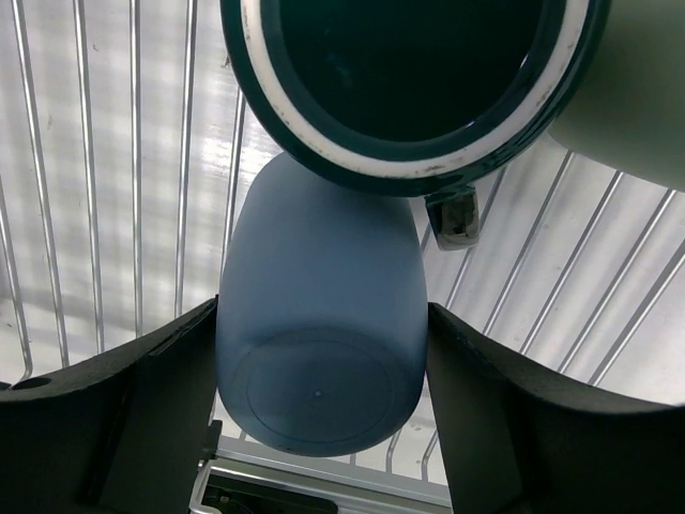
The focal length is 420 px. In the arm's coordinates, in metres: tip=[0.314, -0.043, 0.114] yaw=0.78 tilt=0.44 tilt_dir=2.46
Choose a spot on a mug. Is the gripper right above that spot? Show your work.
Mug: pixel (322, 311)
Going straight down, the gripper lands at: (324, 309)
Offset right in the picture ≈ 0.004 m
Offset up in the picture ≈ 0.027 m
Picture right, in the arm's axes = (cos(yaw), sin(yaw)) = (cos(0.78), sin(0.78)) = (0.711, 0.703)
Picture up, in the arm's axes = (-sin(yaw), cos(yaw)) = (-0.703, 0.711)
Move = offset right · picture right + offset up · picture up = 0.004 · (0.711, 0.703) + 0.027 · (-0.703, 0.711) = (-0.016, 0.022) m
Target = tip + move = (0.314, -0.043) + (-0.016, 0.022) = (0.298, -0.021) m
Distance to move = √((-0.016)² + 0.022²) = 0.027 m
Lined up (within 0.02 m)? 0.027 ≥ 0.02, so no
